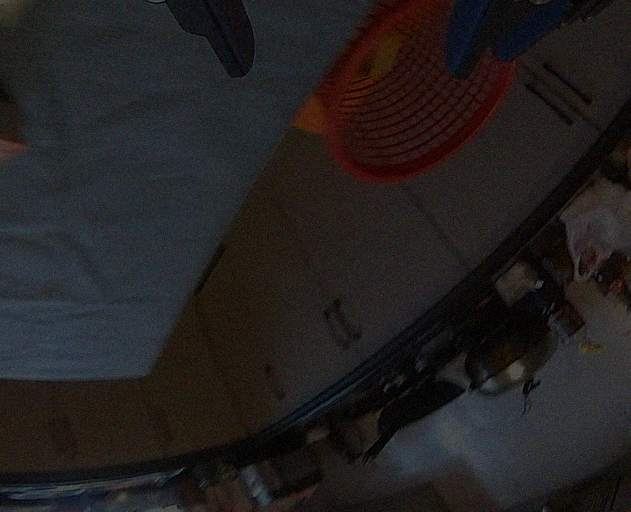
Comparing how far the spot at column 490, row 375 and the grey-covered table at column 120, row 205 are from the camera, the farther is the spot at column 490, row 375.
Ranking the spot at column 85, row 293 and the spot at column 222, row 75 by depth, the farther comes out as the spot at column 85, row 293.
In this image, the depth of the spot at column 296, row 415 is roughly 123.7 cm.
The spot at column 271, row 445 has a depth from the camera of 148.2 cm.
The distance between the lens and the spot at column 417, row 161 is 38.2 cm.
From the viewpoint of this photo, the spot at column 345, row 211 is 104.2 cm away.
